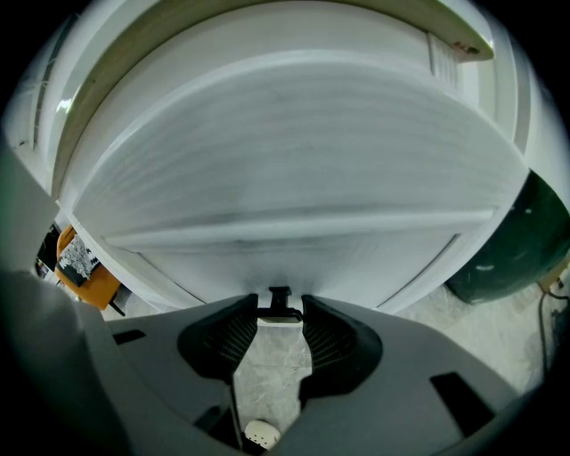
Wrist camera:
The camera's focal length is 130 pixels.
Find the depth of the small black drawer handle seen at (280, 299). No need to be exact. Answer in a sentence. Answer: Measured from the camera, the small black drawer handle seen at (280, 299) is 98 mm away.
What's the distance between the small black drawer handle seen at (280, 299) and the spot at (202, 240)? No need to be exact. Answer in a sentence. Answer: The straight-line distance between the small black drawer handle seen at (280, 299) and the spot at (202, 240) is 71 mm.
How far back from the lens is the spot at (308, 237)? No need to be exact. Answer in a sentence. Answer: The spot at (308, 237) lies at roughly 70 mm from the camera.
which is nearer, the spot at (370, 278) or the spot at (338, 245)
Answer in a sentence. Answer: Depth-wise, of the spot at (370, 278) and the spot at (338, 245), the nearer is the spot at (338, 245).
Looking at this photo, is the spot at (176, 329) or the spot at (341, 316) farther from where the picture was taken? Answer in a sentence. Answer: Of the spot at (176, 329) and the spot at (341, 316), the more remote from the camera is the spot at (341, 316).
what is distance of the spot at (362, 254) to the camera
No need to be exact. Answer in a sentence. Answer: In this image, the depth of the spot at (362, 254) is roughly 77 mm.
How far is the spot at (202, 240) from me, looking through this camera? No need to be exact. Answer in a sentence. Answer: In camera coordinates, the spot at (202, 240) has a depth of 75 mm.
